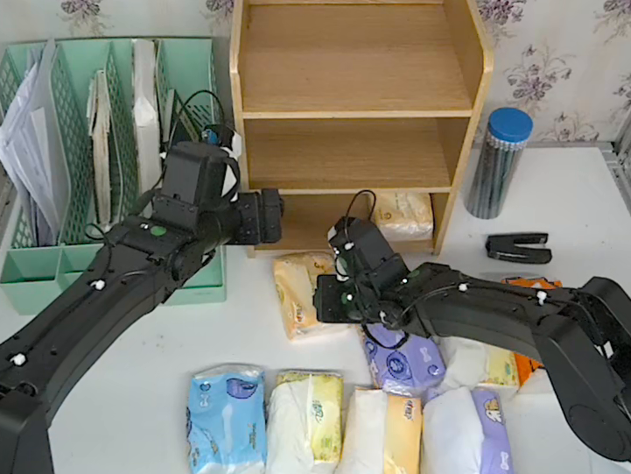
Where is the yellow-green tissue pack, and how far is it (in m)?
(302, 405), 0.848 m
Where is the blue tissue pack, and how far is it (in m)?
(224, 395), 0.861 m
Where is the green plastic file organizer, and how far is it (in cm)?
(89, 126), 96.1 cm
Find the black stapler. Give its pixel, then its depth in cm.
(517, 246), 106.4 cm
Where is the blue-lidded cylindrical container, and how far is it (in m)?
(508, 130), 0.990 m
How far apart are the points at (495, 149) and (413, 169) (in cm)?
14.2
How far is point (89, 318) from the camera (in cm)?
52.0
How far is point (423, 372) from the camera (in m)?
0.892
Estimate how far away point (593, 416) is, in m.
0.517
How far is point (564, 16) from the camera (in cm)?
107.3
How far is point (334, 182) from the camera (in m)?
0.964
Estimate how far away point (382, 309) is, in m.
0.729
